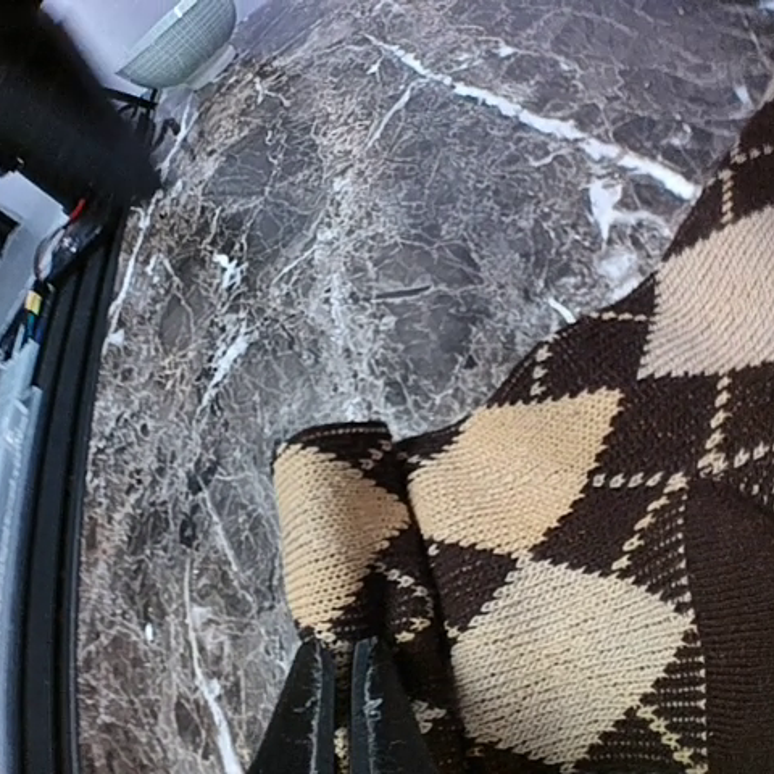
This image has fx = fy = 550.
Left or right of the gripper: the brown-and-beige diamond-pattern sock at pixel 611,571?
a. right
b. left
a. right
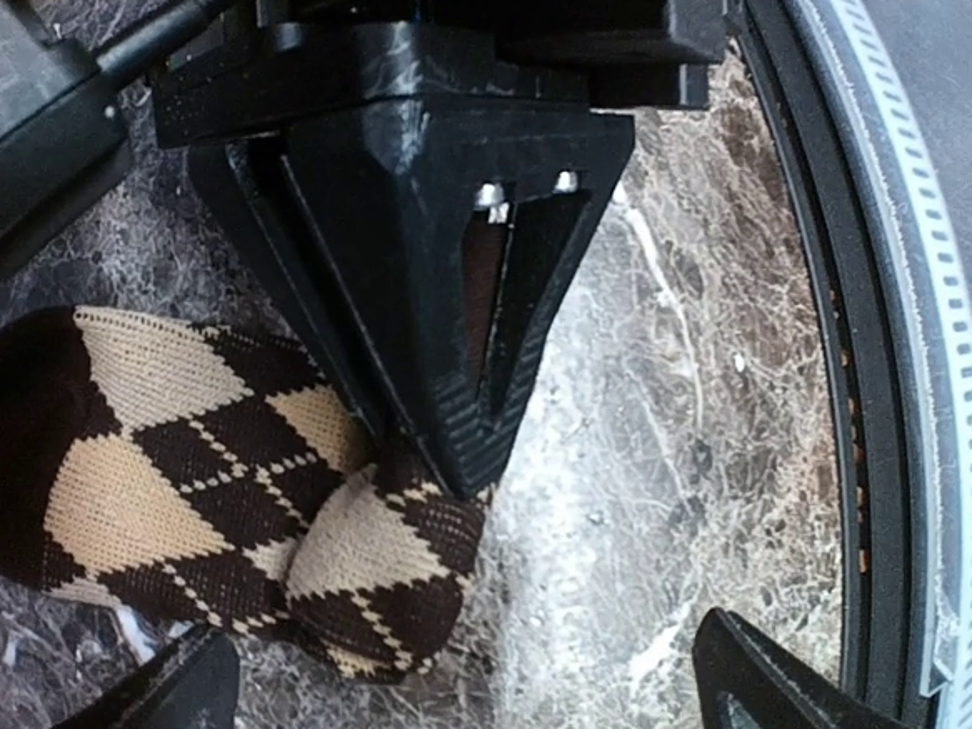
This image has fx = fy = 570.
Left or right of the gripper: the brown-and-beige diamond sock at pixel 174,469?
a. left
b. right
a. left
